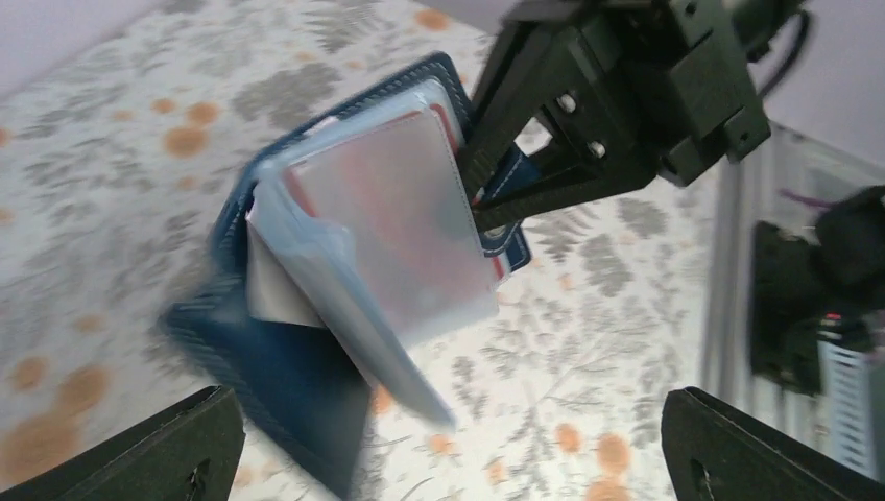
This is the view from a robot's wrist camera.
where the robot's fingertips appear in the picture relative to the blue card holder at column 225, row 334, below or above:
Below.
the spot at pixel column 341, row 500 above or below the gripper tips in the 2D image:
Below.
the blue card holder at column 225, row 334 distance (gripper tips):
7.9 cm.
